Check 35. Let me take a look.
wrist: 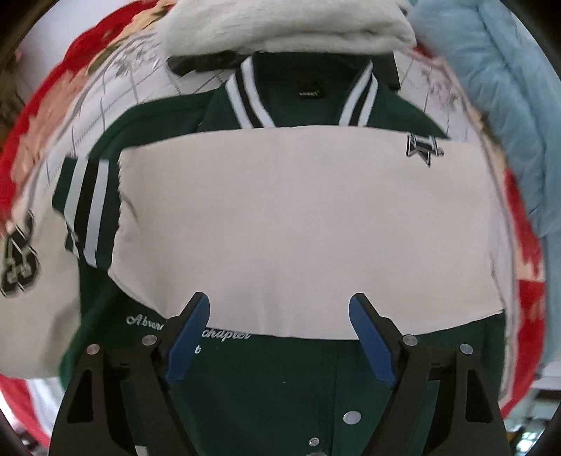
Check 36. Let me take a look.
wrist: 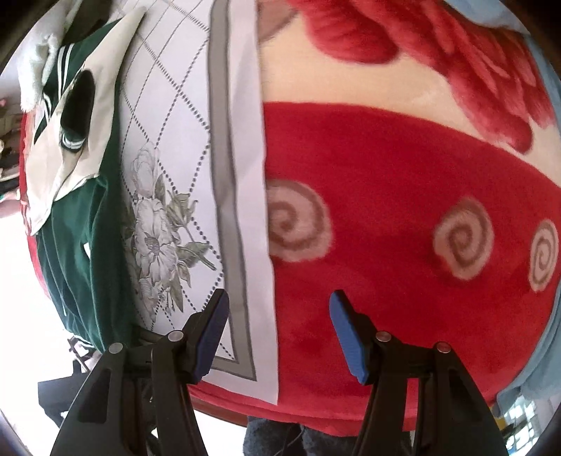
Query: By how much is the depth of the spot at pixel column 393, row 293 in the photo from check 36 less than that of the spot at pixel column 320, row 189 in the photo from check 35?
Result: 3.8 cm
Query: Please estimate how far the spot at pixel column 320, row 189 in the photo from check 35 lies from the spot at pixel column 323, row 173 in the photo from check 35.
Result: 1.3 cm
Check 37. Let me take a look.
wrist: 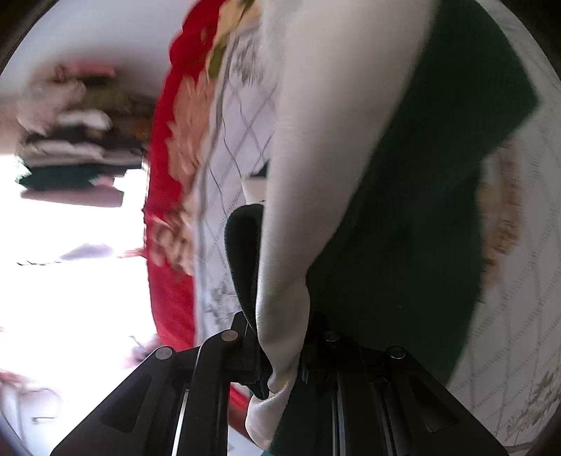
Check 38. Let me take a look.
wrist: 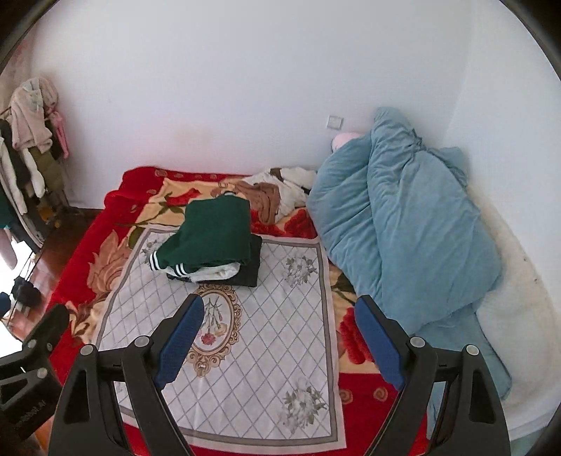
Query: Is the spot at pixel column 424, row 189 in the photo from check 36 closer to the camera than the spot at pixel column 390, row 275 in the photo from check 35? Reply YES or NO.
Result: YES
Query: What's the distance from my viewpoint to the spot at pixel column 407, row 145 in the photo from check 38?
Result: 96.9 cm
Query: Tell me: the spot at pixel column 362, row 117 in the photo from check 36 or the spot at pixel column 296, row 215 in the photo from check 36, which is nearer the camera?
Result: the spot at pixel column 362, row 117 in the photo from check 36
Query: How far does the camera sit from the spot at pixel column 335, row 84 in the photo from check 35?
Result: 17.7 cm
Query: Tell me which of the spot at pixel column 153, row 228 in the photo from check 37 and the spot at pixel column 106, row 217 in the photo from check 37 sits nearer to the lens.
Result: the spot at pixel column 153, row 228 in the photo from check 37
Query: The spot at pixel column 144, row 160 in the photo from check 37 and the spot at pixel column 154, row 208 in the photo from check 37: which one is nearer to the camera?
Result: the spot at pixel column 154, row 208 in the photo from check 37
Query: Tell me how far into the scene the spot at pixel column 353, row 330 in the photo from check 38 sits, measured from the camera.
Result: 79.3 cm
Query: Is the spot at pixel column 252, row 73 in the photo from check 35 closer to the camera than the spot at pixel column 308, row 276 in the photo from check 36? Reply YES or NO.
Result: NO
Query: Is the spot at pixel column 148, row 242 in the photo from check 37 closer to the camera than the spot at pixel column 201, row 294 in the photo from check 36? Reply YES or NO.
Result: NO
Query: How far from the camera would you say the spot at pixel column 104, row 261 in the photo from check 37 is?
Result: 132.9 cm
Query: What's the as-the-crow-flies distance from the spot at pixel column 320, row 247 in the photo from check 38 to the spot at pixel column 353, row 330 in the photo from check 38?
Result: 47.5 cm
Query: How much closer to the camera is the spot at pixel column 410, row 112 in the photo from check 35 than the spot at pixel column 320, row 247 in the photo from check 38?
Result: 94.0 cm
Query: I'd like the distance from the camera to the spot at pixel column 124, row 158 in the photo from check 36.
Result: 18.7 cm
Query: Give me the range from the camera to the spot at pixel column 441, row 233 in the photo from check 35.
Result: 15.3 cm
